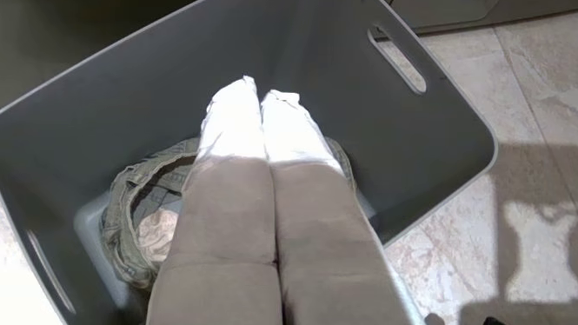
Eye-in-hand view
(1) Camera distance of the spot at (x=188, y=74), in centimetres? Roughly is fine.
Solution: Roughly 58 cm.
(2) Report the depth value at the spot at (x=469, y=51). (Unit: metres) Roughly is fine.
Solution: Roughly 0.87 m.
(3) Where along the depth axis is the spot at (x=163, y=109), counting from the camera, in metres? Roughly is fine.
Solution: Roughly 0.61 m.
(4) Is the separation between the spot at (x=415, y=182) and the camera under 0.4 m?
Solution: No.
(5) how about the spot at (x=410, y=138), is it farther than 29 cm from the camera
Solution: Yes.
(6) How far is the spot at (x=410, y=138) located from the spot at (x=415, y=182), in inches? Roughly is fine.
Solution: Roughly 2 in.
